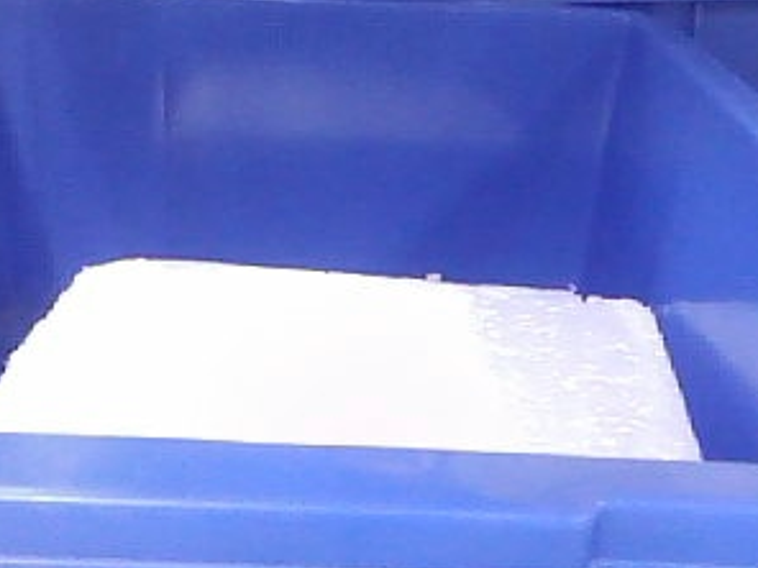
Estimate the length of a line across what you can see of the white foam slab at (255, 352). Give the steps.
True size ≈ 25.7 cm
Edge pixels: (22, 343), (672, 370)
Size in the image = sqrt((672 - 22)^2 + (370 - 343)^2) = 651 px
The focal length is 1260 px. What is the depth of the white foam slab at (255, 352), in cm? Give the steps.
Depth = focal length * true size / size in the image = 1260 * 25.7 / 651 = 49.7 cm
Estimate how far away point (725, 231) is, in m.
0.452
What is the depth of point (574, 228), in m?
0.664
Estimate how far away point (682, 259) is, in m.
0.498
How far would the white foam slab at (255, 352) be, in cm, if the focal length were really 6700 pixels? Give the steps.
Depth = focal length * true size / size in the image = 6700 * 25.7 / 651 = 264.5 cm
